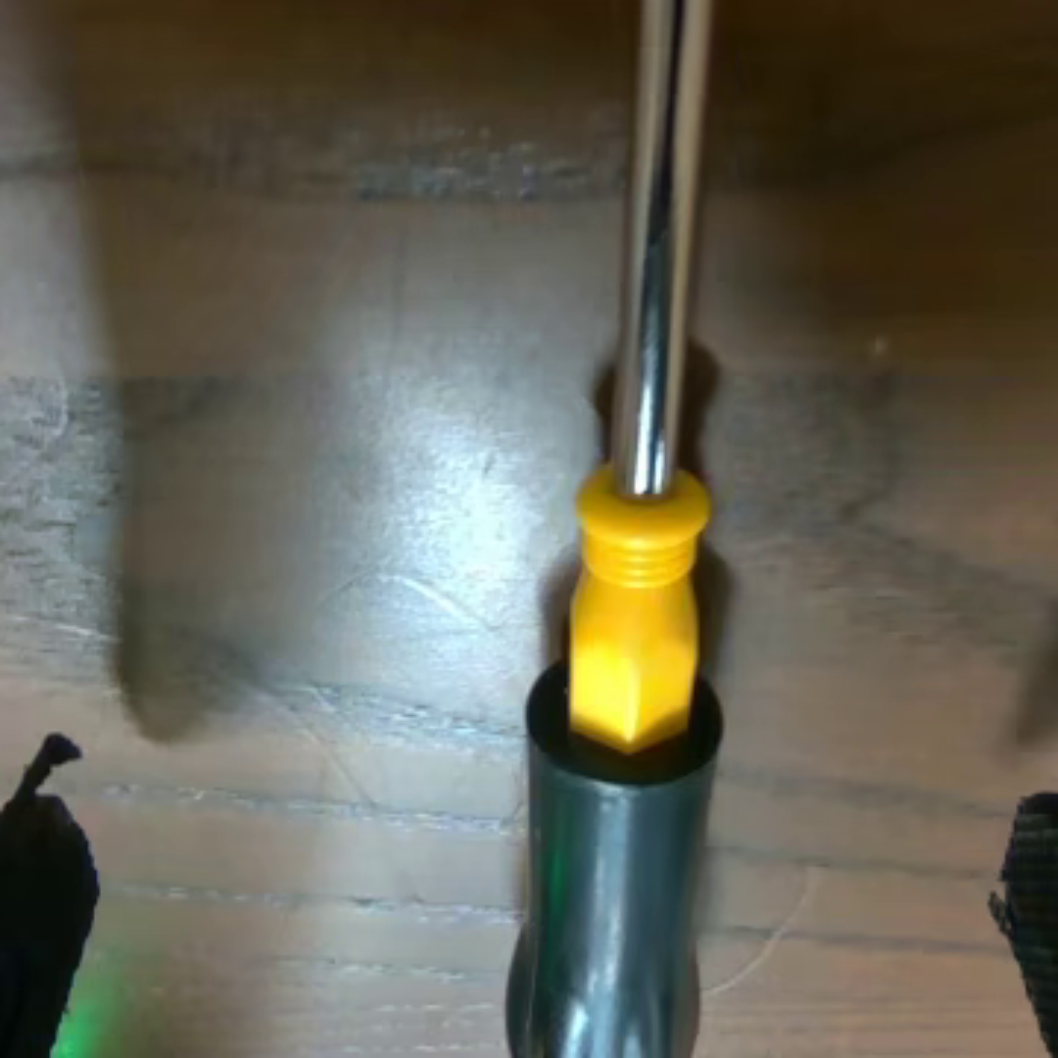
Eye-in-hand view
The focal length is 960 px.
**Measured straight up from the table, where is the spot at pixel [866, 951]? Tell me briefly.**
The spot at pixel [866, 951] is 0.000 meters above the table.

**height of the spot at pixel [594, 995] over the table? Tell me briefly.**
The spot at pixel [594, 995] is 0.018 meters above the table.

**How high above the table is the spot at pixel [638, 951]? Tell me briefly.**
The spot at pixel [638, 951] is 0.018 meters above the table.

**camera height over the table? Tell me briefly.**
The camera is 0.071 meters above the table.

